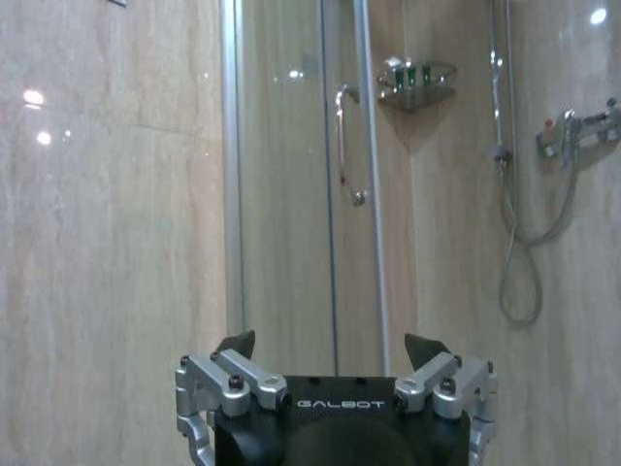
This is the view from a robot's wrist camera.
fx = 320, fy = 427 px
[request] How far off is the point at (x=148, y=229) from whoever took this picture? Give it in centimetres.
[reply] Around 73.0 centimetres.
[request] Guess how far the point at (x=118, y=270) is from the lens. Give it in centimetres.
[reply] The depth is 68.8 centimetres.
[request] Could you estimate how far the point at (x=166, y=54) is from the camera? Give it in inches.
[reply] 30.7 inches, roughly.
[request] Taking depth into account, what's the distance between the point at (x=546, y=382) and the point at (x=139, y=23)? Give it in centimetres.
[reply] That's roughly 135.4 centimetres.
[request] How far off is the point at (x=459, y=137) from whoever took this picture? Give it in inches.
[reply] I'd estimate 47.8 inches.
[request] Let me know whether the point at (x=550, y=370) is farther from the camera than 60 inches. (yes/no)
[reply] no
